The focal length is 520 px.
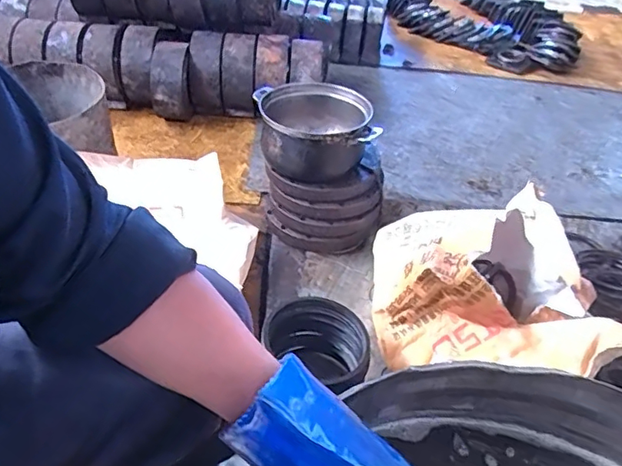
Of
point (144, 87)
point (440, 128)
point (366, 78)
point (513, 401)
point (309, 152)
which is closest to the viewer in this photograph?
point (513, 401)

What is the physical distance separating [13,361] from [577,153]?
1.42 metres

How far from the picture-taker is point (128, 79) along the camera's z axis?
4.489ft

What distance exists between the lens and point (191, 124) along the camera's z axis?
1.43m

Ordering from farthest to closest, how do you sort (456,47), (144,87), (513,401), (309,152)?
(456,47) > (144,87) > (309,152) > (513,401)

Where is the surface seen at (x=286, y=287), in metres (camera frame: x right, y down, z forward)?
(-0.047, 0.104, 1.004)

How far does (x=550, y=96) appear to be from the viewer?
1643 millimetres

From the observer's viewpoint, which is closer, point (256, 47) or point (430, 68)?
point (256, 47)

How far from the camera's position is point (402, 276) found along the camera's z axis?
84.3 centimetres

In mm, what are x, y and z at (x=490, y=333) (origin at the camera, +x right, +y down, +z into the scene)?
(268, 151, 792)

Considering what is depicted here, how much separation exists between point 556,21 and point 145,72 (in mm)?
1458

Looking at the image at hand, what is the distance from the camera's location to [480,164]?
4.488ft

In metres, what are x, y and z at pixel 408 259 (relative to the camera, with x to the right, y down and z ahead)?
(0.159, 0.043, 0.858)

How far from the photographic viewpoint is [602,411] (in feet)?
1.57

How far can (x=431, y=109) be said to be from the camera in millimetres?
1595

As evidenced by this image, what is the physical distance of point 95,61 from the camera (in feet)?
4.52

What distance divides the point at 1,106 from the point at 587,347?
0.74 meters

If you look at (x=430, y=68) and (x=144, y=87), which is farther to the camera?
(x=430, y=68)

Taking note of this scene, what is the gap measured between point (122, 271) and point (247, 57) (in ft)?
3.72

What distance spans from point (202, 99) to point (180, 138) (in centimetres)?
12.4

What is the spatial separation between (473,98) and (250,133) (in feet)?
2.37

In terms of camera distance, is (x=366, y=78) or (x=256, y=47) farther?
(x=366, y=78)

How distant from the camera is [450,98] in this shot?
64.88 inches
